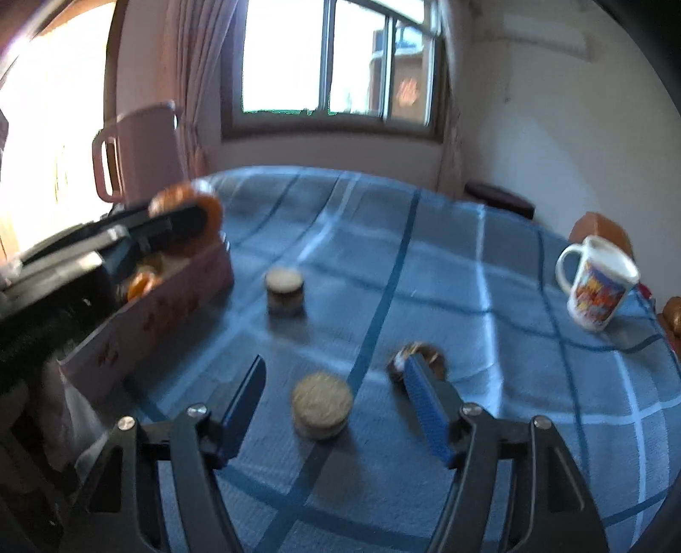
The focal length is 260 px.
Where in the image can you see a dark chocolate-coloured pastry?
[436,361]

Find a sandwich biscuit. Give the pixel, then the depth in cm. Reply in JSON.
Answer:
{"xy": [321, 404], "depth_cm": 12.5}

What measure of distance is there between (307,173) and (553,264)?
430 millimetres

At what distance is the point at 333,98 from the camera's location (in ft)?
4.121

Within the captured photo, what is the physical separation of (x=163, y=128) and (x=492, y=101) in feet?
8.495

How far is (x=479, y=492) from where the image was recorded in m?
0.039

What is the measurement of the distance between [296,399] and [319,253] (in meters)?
0.202

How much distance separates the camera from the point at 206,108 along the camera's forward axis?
0.822m

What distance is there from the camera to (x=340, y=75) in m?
1.200

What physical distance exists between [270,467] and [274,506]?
0.080ft

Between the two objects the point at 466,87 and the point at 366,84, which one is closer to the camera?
the point at 366,84

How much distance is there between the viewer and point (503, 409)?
13.9 cm

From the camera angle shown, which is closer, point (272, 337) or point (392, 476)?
point (392, 476)

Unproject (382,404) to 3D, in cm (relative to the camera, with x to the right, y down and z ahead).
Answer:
(3.3, 7.4, 15.7)

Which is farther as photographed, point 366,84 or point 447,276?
point 366,84

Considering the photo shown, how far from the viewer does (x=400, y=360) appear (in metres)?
0.162

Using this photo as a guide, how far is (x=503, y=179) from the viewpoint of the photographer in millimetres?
1867

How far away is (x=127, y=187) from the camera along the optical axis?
33.8 centimetres

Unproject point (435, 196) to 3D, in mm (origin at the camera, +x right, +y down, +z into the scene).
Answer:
(161, -147, 365)
